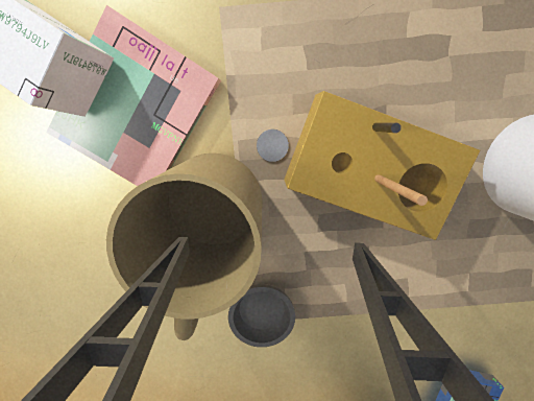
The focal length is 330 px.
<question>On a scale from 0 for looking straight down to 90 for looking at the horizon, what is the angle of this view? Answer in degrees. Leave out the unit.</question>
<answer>13</answer>
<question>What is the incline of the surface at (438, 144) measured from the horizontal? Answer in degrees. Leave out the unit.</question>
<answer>0</answer>
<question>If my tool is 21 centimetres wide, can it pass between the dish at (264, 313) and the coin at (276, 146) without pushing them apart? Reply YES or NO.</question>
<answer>NO</answer>
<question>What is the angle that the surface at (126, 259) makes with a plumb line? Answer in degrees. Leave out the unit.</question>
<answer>0</answer>
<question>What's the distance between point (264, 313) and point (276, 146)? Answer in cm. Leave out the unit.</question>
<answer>14</answer>
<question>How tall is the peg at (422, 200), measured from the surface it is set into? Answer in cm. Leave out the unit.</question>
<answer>6</answer>
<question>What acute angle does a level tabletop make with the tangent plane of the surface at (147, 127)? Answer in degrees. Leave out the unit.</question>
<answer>0</answer>
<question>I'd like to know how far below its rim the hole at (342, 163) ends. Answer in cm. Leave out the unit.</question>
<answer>1</answer>
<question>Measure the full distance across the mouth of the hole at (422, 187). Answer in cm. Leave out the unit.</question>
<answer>3</answer>
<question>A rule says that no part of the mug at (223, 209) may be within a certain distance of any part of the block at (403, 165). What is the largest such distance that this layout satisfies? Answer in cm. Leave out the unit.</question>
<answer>2</answer>
